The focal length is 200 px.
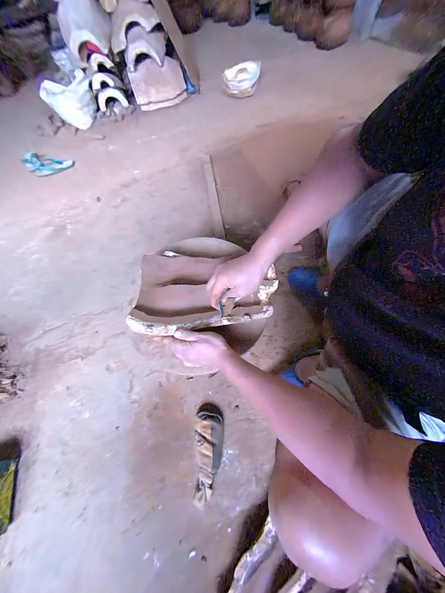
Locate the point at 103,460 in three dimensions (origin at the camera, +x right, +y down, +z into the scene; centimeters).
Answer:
(-38.9, 53.6, 64.7)

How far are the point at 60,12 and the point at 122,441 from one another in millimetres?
2366

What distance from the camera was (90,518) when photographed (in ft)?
1.935

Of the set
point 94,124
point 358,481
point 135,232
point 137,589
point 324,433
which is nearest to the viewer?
point 358,481

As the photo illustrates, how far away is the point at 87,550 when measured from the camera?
561mm

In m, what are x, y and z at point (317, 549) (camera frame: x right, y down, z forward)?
(0.107, 0.285, 0.222)

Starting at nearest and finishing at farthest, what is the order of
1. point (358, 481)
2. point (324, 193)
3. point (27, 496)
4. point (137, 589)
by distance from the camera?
point (358, 481) → point (324, 193) → point (137, 589) → point (27, 496)

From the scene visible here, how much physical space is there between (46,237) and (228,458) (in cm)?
141.9

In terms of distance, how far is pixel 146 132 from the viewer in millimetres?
1487

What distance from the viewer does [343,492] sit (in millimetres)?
223

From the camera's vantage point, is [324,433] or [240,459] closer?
[324,433]

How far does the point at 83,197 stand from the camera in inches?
49.13

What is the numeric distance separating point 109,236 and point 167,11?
75.99 inches

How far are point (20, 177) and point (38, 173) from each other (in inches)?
4.82

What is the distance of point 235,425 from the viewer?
2.081 ft

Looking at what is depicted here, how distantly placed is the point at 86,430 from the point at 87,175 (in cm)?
147.5

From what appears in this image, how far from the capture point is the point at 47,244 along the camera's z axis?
3.649 ft

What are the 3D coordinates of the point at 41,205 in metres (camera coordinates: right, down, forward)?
(-1.139, -0.577, 1.249)

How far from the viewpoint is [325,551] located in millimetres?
221

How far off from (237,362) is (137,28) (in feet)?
7.013

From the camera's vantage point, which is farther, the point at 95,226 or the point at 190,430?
the point at 95,226

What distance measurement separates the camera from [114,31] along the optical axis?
4.333ft
